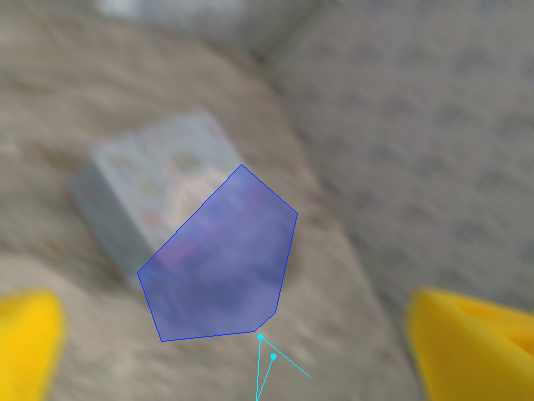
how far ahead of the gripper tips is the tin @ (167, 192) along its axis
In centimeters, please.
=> 24.4 cm.
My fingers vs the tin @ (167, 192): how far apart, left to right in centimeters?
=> 6.2 cm left.
